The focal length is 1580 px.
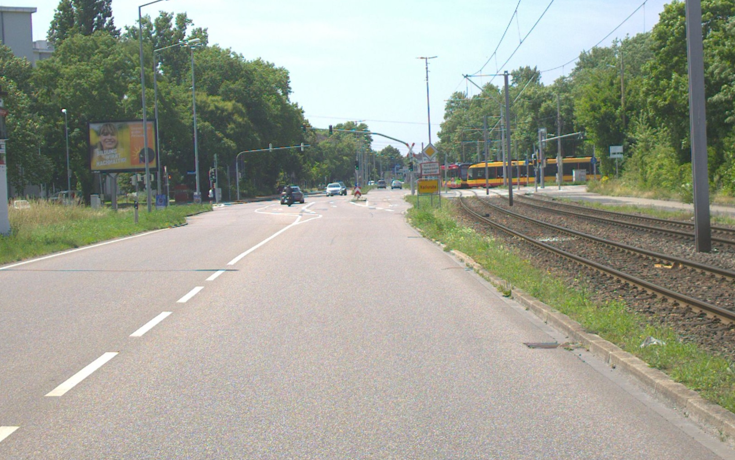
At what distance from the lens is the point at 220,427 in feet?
32.5

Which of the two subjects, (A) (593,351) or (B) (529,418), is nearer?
(B) (529,418)

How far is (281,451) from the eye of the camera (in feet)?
29.9

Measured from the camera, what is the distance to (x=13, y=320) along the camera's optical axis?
17466 mm

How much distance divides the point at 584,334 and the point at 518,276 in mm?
8040

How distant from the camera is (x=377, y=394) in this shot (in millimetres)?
11506

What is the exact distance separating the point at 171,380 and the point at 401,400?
208cm

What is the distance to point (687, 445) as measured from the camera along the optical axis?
30.8 feet

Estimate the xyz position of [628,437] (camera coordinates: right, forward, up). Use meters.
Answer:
(1.58, 9.60, -1.25)

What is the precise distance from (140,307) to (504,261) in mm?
9954

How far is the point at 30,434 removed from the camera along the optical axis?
955 cm

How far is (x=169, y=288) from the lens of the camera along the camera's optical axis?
22163mm

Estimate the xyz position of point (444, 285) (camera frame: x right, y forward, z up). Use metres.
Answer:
(1.13, 23.27, -0.81)

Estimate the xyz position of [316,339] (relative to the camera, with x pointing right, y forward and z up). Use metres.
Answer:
(-0.50, 15.48, -1.06)

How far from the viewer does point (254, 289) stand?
22176 millimetres

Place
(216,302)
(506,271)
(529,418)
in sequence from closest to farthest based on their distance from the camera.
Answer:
(529,418) < (216,302) < (506,271)

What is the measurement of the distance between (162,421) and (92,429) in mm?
505

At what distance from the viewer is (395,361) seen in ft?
44.8

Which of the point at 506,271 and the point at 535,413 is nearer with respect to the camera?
the point at 535,413

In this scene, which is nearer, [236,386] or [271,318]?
[236,386]

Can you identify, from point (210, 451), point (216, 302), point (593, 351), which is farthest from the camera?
point (216, 302)

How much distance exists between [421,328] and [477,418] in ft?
20.7

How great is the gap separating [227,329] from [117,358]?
9.15ft
